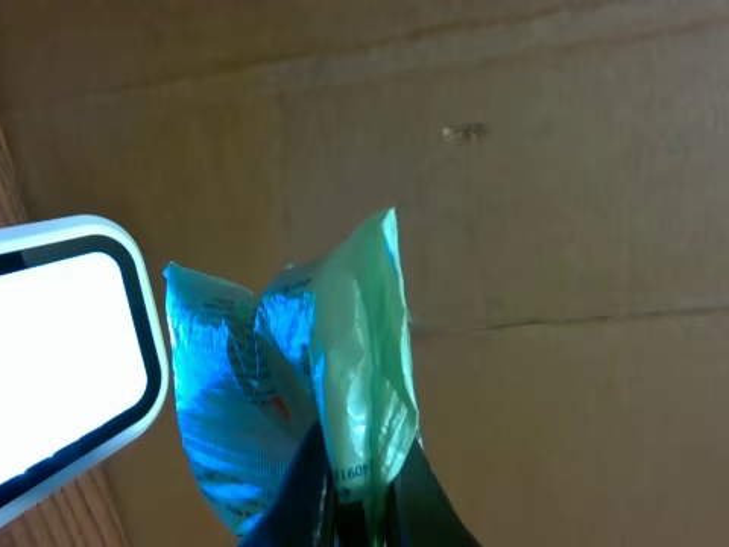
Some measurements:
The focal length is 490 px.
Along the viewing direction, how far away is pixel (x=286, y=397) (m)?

0.097 meters

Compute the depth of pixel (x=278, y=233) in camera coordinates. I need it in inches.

10.0 inches

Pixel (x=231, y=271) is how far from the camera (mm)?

262 millimeters

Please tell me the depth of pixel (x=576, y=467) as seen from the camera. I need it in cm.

26.5 centimeters

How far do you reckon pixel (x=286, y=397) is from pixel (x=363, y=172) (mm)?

164 millimeters

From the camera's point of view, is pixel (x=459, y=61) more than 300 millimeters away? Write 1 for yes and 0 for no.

0

